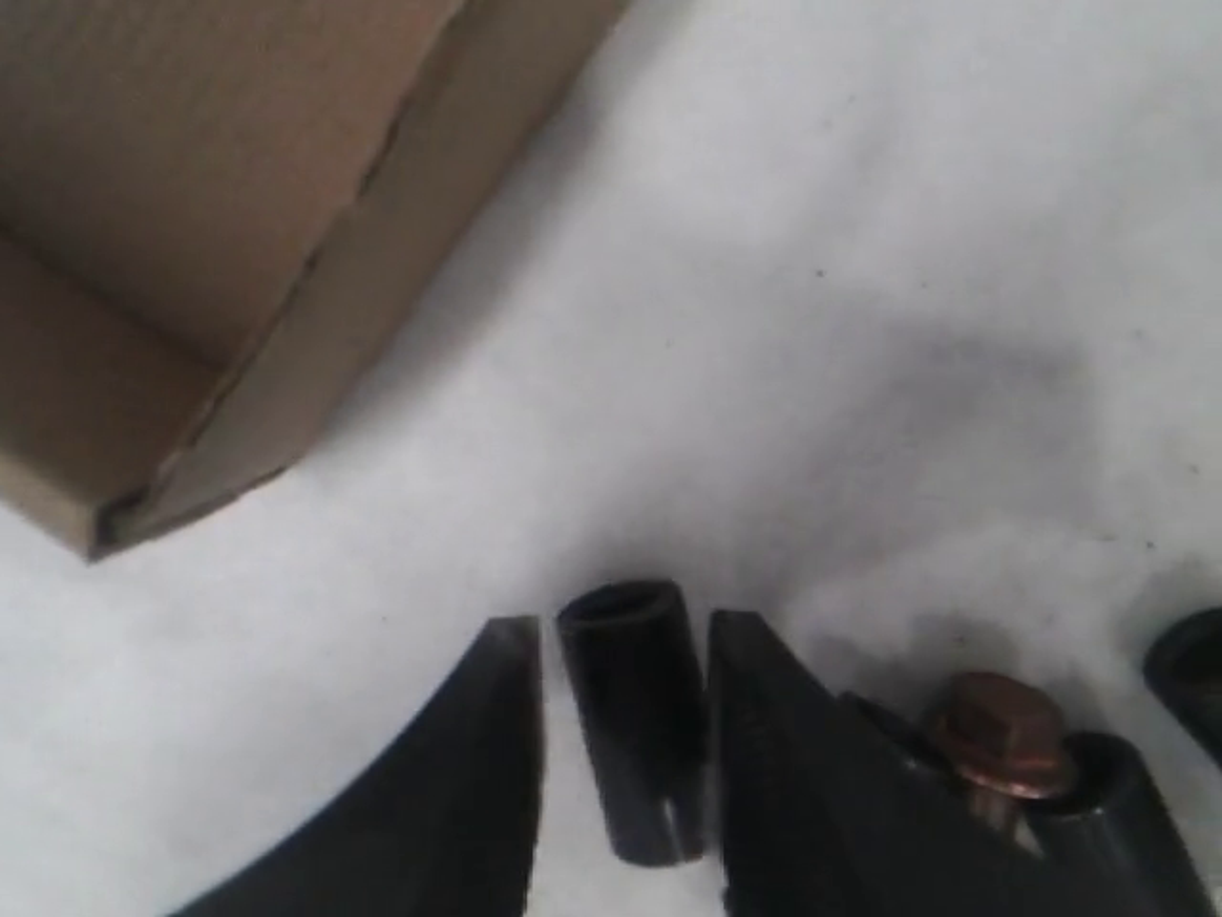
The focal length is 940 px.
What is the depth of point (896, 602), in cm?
14.8
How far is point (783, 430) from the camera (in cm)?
14.6
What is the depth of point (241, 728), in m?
0.145
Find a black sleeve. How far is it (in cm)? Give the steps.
Position in the image: (638, 734)
Endpoints: (614, 585), (673, 864)
Span in pixels = √((673 − 614)² + (864 − 585)²) = 285 px
Actual span ≈ 3.6 cm
Distance from the camera = focal length × actual span / span in pixels = 940 × 3.6 / 285 = 11.9 cm
